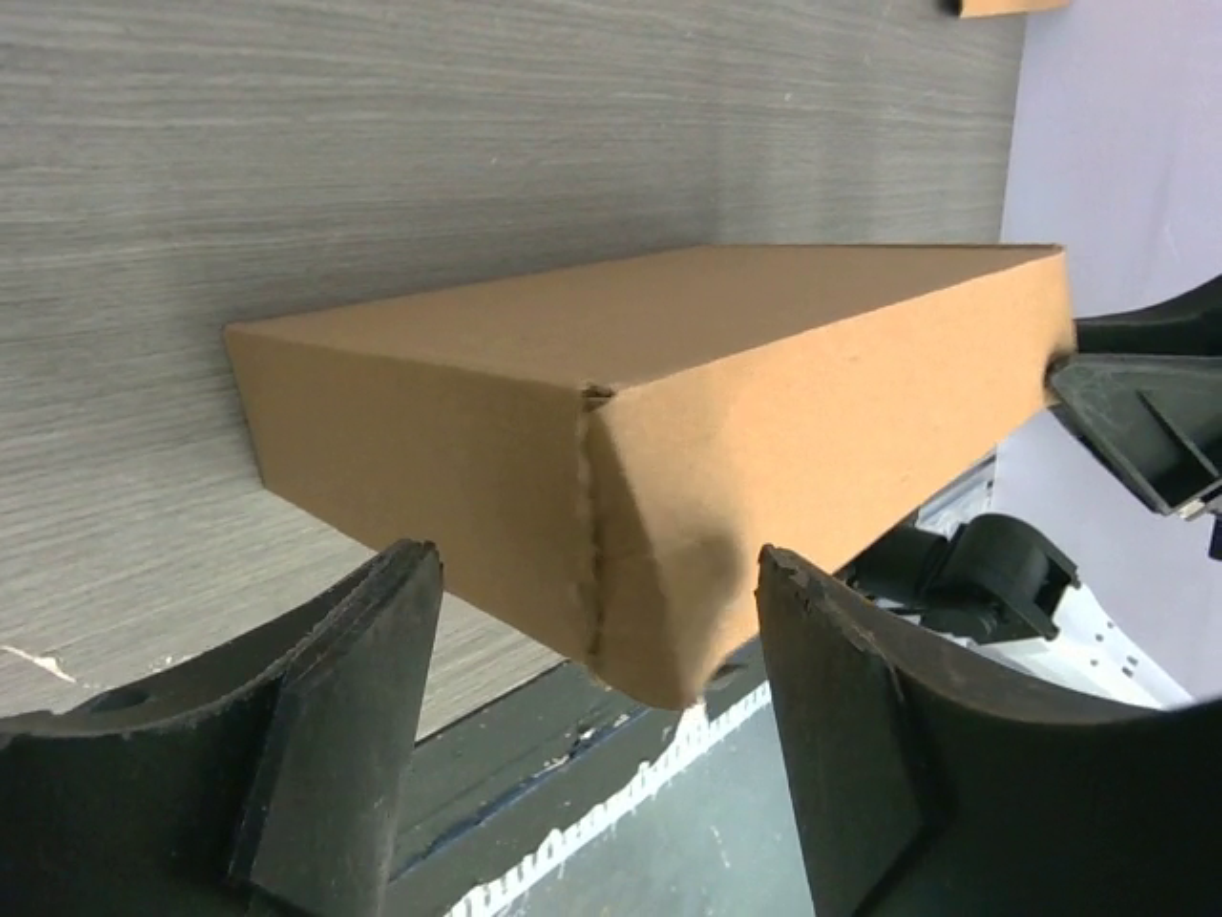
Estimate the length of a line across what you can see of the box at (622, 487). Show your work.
Physical size ≈ 23.5 cm
Edges: (348, 533), (1022, 421)
Apparent size = √((1022 - 348)² + (533 - 421)²) = 683 px
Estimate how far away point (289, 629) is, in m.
0.096
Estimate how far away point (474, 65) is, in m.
0.296
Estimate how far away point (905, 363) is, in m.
0.203
